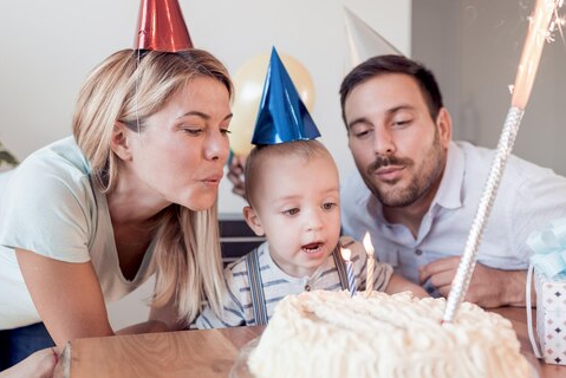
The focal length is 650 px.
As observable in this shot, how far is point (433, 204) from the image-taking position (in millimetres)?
1669

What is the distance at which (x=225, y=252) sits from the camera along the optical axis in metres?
2.35

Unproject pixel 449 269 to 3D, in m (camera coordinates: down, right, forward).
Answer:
(0.17, 0.36, 1.39)

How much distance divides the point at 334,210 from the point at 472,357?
71 centimetres

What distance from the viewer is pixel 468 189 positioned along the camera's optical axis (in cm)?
169

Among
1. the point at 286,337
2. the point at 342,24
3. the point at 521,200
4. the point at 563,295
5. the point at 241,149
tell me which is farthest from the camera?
the point at 342,24

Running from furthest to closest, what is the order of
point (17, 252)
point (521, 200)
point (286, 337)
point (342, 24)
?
point (342, 24)
point (521, 200)
point (17, 252)
point (286, 337)

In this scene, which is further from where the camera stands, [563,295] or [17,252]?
[17,252]

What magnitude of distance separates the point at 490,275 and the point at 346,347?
84 cm

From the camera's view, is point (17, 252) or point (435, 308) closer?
point (435, 308)

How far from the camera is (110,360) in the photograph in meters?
0.80

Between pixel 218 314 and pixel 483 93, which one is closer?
pixel 218 314

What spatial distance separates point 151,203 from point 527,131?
314cm

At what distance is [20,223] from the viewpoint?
114 centimetres

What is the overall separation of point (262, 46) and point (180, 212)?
142cm

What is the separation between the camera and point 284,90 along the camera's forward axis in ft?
4.31

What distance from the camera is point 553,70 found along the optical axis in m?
4.30

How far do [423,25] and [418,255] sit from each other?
219 cm

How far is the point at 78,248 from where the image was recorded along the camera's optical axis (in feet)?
3.81

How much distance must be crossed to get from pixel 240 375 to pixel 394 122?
106 cm

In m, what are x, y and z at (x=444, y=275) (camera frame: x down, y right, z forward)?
(0.18, 0.34, 1.38)

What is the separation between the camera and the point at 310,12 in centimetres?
274

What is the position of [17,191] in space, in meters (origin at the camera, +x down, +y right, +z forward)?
(0.01, -0.48, 1.20)
